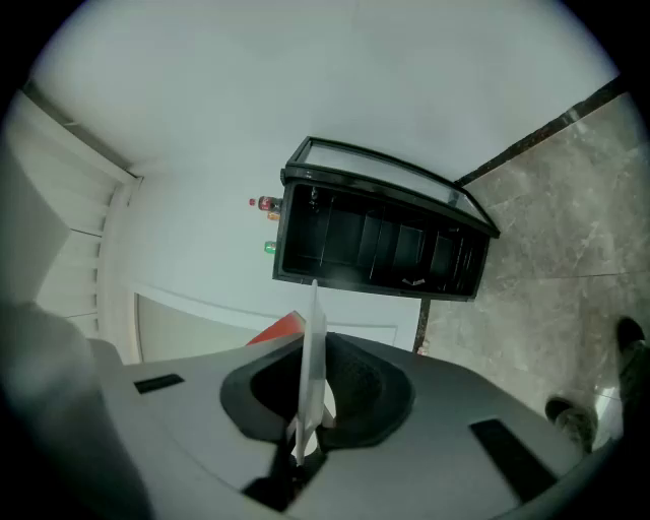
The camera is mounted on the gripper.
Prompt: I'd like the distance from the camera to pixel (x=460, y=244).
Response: 756 millimetres

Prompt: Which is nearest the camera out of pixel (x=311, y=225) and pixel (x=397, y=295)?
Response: pixel (x=397, y=295)

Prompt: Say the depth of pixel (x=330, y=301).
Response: 924 millimetres

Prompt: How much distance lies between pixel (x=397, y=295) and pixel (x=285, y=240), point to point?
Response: 494 millimetres

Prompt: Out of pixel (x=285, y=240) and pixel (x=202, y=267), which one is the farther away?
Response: pixel (x=202, y=267)

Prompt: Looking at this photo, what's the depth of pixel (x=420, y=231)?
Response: 876 millimetres

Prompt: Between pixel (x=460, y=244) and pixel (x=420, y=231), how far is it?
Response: 263 millimetres

